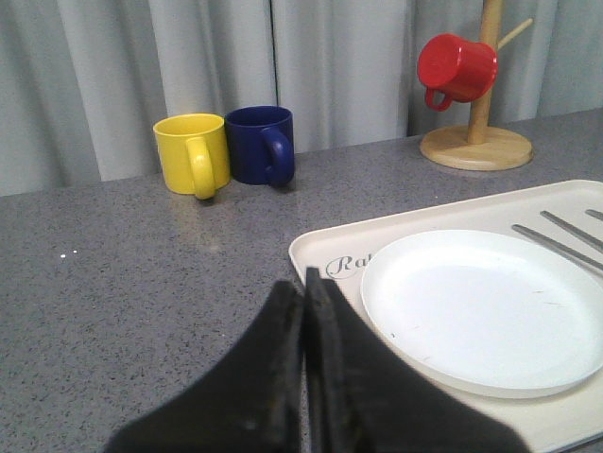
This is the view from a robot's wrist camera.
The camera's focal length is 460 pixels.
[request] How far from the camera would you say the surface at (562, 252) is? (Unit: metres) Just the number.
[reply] 0.434
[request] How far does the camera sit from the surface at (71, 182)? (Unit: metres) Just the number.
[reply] 0.668
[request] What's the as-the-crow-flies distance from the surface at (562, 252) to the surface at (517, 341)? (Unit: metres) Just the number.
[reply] 0.138
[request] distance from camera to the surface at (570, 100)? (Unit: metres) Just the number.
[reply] 0.779
